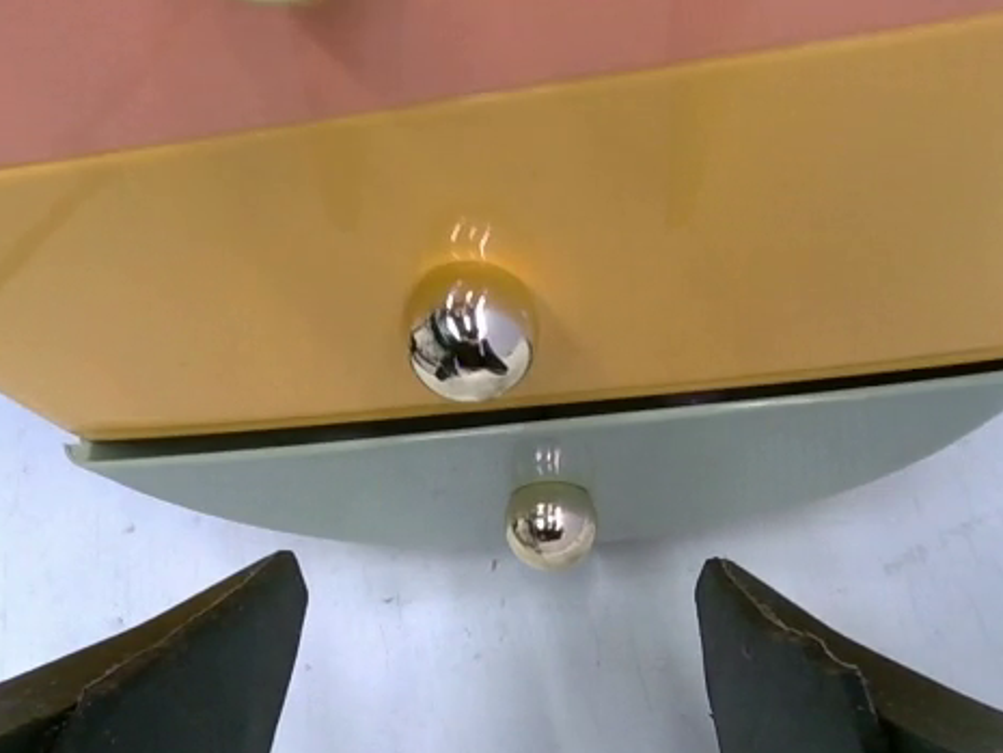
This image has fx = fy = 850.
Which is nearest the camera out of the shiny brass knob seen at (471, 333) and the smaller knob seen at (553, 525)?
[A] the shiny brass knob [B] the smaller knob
[A] the shiny brass knob

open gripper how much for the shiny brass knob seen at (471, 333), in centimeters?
1.7 cm.

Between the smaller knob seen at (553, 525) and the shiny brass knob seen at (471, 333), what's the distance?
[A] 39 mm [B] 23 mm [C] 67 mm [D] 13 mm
[C] 67 mm

